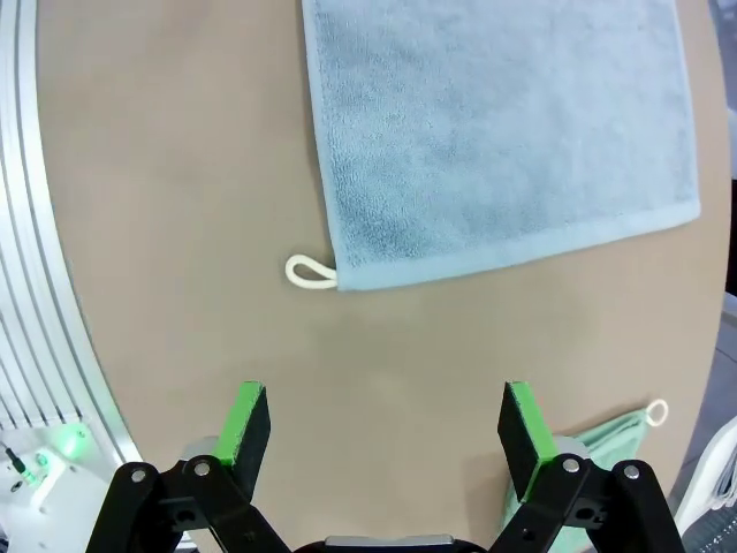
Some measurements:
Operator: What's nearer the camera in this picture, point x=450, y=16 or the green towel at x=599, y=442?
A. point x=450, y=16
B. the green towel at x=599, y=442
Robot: A.
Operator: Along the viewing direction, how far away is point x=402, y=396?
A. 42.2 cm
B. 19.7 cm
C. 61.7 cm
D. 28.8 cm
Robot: D.
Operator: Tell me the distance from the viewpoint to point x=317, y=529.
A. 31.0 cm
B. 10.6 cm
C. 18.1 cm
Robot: A.
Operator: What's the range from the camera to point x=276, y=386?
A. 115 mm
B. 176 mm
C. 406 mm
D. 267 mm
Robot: D.
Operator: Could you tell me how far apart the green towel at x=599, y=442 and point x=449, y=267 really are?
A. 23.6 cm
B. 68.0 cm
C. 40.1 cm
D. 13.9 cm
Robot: A.
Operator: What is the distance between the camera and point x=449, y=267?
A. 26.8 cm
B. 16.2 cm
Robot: A.
